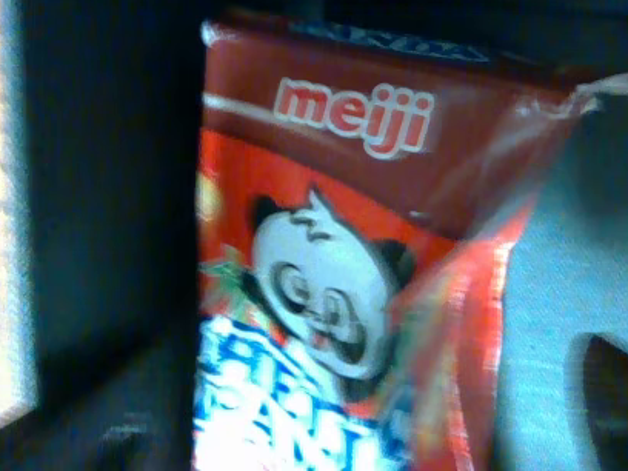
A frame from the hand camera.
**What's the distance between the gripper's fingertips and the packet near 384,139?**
About 47 mm.

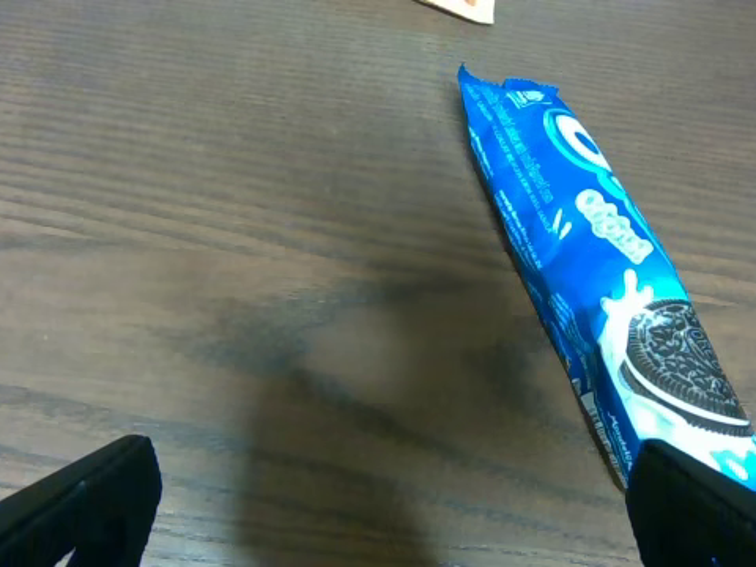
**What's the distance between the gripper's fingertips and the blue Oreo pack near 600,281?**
About 109 mm.

